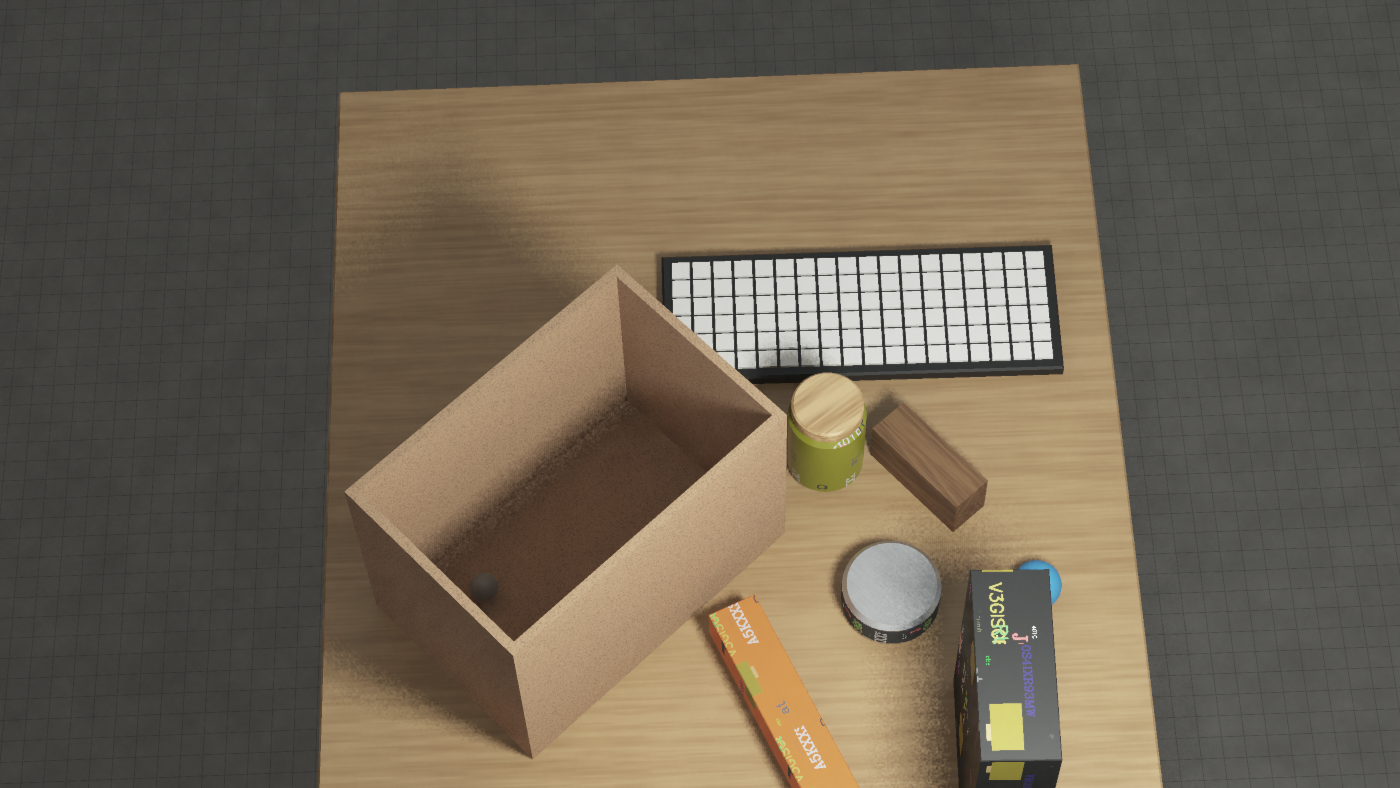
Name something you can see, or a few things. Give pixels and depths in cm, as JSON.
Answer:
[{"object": "box", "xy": [1007, 683], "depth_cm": 221.9}, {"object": "jar", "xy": [826, 432], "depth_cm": 245.5}]

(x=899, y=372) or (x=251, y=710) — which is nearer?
(x=899, y=372)

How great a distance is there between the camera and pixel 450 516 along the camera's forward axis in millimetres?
2475

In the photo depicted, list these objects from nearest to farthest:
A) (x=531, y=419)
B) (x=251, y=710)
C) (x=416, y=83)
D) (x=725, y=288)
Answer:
1. (x=531, y=419)
2. (x=725, y=288)
3. (x=251, y=710)
4. (x=416, y=83)

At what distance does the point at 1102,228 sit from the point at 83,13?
1404 millimetres

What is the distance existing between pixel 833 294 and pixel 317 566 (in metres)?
1.120

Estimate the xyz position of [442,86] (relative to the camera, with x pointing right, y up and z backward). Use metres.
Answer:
(-0.344, 0.410, -3.862)

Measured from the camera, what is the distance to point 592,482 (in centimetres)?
255.4

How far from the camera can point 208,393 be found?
3.646 meters

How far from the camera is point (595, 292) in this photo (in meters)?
2.395

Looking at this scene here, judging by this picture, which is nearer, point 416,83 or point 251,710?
point 251,710

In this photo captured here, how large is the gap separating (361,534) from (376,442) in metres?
0.225

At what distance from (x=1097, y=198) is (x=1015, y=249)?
3.746 ft

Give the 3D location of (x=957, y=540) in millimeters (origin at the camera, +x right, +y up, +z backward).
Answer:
(225, -128, -2524)

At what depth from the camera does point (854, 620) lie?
97.14 inches

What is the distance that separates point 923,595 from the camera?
246.2cm

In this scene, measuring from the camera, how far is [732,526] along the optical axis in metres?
2.418

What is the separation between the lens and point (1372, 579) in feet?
11.468
